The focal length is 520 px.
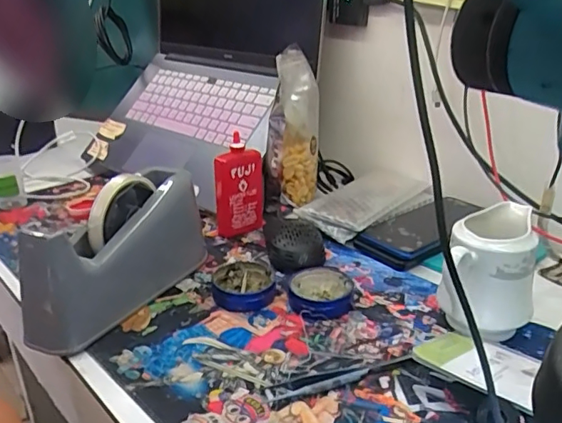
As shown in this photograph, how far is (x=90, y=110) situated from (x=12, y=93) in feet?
0.668

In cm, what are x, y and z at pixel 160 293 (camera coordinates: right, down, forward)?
(-11.8, 8.0, 51.6)

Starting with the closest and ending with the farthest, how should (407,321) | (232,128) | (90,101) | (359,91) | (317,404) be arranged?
(317,404), (407,321), (232,128), (359,91), (90,101)

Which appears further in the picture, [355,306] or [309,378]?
[355,306]

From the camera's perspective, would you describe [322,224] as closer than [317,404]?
No

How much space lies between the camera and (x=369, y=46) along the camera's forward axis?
0.733 metres

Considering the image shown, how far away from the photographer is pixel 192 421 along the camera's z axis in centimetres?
36.7

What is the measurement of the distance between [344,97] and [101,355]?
586mm

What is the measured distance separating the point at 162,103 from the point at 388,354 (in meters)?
0.577

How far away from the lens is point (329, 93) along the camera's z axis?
0.904 metres

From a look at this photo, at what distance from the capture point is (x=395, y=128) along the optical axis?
0.782 meters

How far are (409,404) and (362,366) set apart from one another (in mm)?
48

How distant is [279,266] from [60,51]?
823mm

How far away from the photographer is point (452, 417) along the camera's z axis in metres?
0.371

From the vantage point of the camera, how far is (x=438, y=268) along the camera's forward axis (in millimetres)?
560

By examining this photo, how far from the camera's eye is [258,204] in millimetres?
640

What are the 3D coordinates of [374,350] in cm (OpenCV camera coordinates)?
(7.8, 11.6, 43.8)

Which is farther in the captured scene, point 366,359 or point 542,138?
point 542,138

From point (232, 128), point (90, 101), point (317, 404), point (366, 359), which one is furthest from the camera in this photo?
point (90, 101)

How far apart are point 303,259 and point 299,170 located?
0.507 ft

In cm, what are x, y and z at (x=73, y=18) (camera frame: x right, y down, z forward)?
(-43.2, -40.2, 109.2)

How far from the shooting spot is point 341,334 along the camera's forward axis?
45.7 cm

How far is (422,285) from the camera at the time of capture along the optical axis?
1.743 feet
